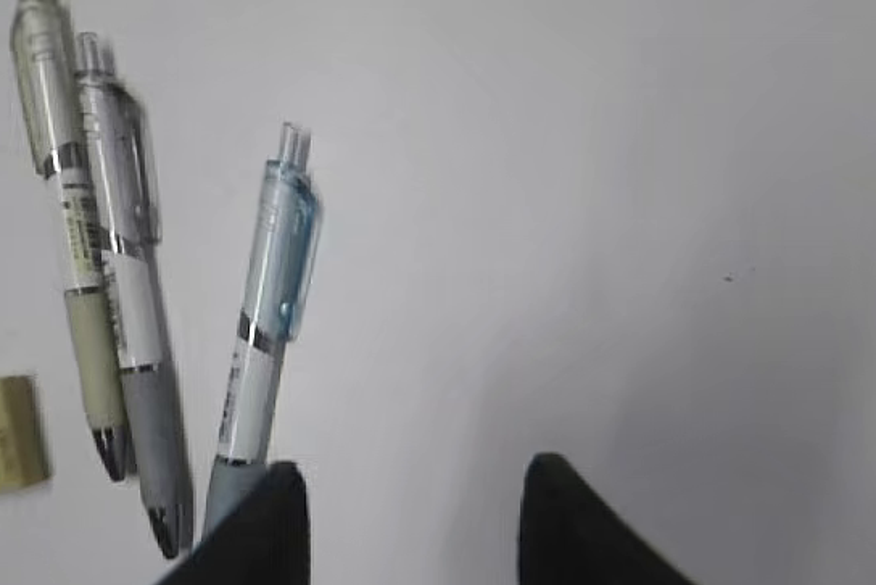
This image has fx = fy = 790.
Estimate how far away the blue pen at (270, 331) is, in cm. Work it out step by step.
Real span ≈ 1.6 cm
Opposite edges: (238, 326), (295, 336)
Apparent span = √((295 − 238)² + (336 − 326)²) = 58 px
Distance from the camera = focal length × real span / apparent span = 790 × 1.6 / 58 = 21.8 cm
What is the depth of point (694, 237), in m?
0.210
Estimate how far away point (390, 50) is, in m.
0.214
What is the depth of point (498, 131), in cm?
21.3
